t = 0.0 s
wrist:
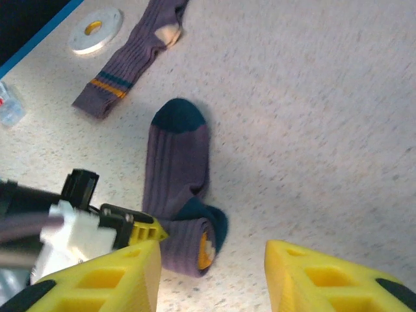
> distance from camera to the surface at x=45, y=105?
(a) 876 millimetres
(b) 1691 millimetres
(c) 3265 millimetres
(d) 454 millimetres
d
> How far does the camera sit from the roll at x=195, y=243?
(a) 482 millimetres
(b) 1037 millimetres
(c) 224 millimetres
c
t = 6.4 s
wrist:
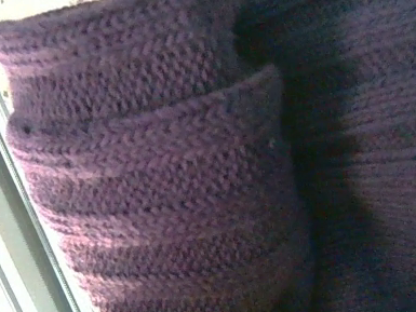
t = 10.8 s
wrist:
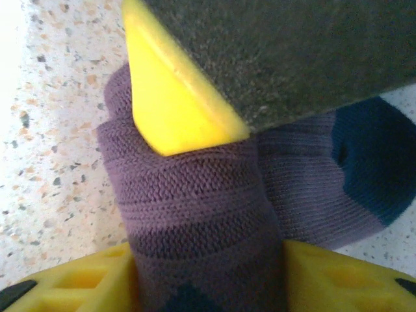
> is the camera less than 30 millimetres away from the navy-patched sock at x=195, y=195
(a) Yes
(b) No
b
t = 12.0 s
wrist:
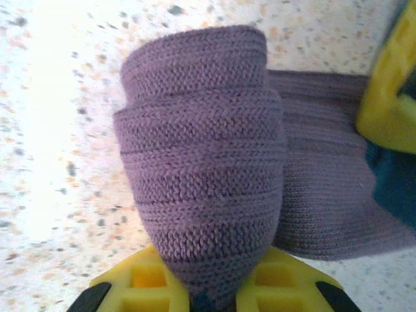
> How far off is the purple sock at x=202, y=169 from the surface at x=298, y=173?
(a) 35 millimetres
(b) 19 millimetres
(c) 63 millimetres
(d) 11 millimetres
c
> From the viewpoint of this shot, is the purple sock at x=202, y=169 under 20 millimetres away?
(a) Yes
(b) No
b
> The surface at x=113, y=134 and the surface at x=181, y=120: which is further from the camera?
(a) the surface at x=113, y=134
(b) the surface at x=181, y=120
a
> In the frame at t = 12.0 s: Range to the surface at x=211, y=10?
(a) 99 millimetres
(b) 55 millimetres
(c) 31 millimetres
a
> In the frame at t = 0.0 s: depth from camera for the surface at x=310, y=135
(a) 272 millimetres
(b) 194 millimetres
a
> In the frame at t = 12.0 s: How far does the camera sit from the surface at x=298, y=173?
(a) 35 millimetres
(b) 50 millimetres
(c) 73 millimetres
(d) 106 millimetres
d
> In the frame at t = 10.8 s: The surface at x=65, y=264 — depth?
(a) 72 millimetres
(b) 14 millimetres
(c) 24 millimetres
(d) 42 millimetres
a
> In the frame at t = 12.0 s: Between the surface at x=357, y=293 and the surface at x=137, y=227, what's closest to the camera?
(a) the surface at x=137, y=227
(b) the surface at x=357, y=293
a
